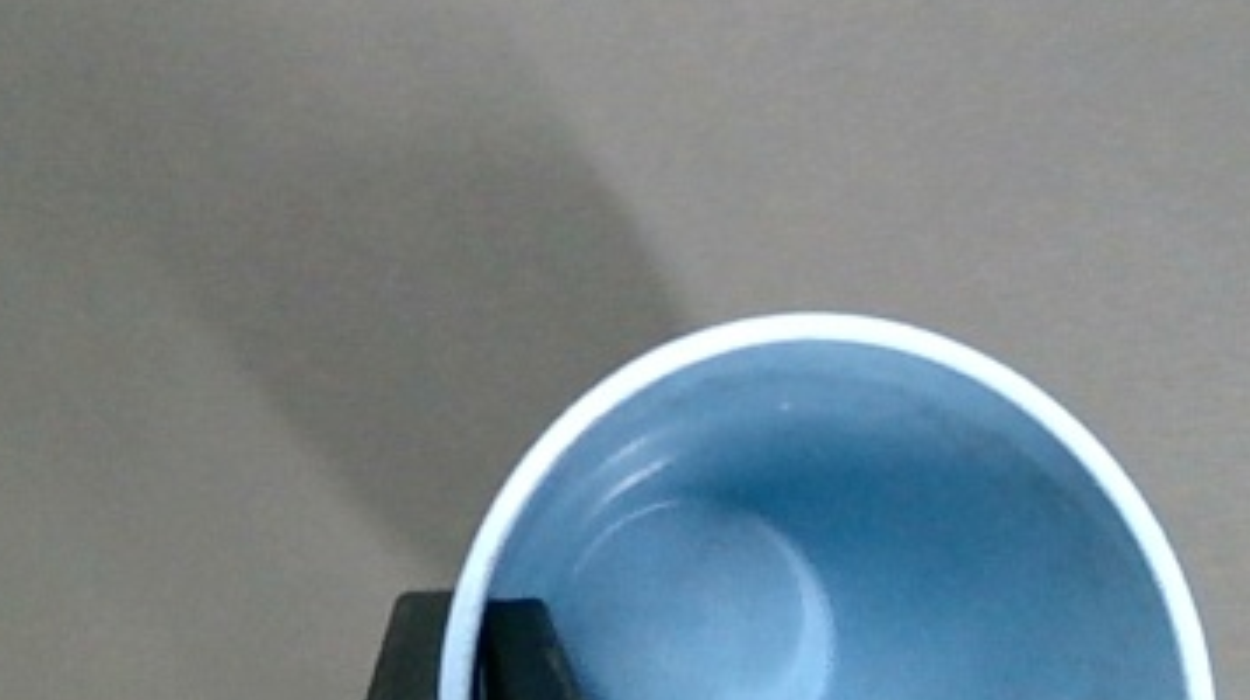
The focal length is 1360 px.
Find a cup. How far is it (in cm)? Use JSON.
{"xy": [845, 610], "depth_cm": 21.9}
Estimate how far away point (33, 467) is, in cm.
27.7
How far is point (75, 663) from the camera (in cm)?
27.6
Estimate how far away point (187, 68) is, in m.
0.274
